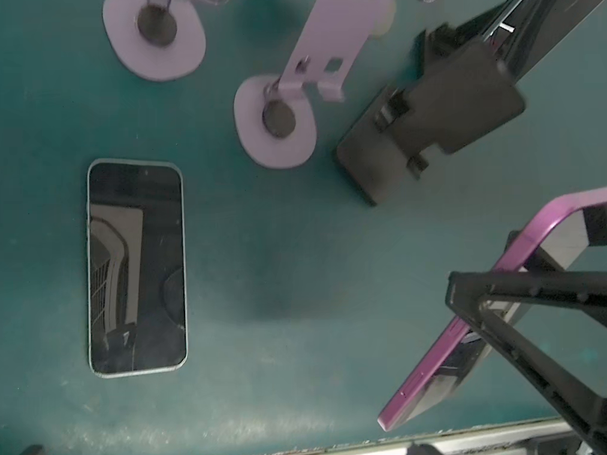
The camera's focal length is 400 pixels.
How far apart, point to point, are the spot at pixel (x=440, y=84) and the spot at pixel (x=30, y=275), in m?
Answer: ~0.345 m
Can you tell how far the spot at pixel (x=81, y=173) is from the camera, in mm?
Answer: ~274 mm
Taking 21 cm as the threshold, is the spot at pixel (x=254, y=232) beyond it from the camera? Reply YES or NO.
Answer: YES
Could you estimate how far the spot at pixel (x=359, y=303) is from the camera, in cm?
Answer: ~39.0 cm
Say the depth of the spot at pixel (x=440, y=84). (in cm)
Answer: ~35.9 cm
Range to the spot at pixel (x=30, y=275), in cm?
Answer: ~24.5 cm
